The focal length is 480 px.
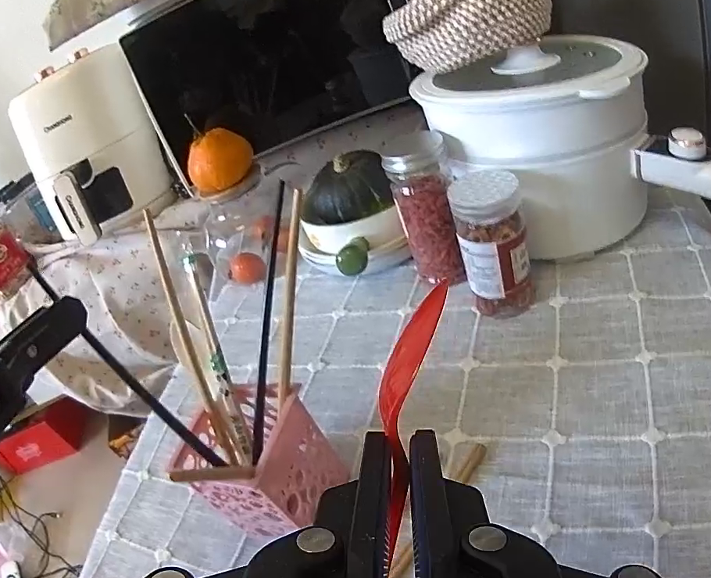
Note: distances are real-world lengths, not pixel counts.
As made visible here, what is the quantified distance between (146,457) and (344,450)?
0.218 m

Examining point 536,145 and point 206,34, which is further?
point 206,34

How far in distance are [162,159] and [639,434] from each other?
735 millimetres

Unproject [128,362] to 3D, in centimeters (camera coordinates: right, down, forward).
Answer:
(-38.6, 11.7, 74.4)

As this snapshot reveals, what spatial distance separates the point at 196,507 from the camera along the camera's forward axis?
363 millimetres

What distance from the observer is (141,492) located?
39.5cm

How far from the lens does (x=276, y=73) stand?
0.582 metres

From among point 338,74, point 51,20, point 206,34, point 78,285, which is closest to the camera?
point 51,20

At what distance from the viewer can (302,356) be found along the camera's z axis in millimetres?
467

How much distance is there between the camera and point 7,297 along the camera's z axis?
0.700 m

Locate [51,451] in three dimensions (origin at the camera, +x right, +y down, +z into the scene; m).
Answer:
(-0.751, 0.374, 0.956)

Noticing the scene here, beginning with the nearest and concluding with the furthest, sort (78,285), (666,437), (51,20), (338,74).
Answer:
1. (666,437)
2. (51,20)
3. (338,74)
4. (78,285)

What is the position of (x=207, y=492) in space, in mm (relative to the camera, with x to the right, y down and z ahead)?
(-97, 127, 279)

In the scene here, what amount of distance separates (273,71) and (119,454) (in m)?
0.676

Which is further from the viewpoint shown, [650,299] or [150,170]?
[150,170]

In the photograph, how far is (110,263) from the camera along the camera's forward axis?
680 mm

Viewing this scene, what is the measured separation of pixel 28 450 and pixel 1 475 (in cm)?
16.1

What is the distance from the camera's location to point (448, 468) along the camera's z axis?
318 mm

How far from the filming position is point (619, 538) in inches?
9.01

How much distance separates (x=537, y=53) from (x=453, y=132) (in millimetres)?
121

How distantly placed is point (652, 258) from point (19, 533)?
1.279 metres

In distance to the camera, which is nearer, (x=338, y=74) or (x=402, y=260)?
(x=402, y=260)

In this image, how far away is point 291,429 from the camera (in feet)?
0.928
